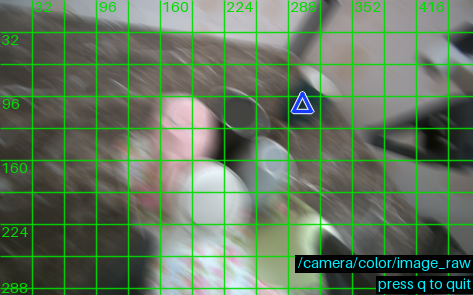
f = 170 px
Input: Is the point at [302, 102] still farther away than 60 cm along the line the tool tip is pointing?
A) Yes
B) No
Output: B
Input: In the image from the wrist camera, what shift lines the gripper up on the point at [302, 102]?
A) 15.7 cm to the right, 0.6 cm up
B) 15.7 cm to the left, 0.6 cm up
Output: A
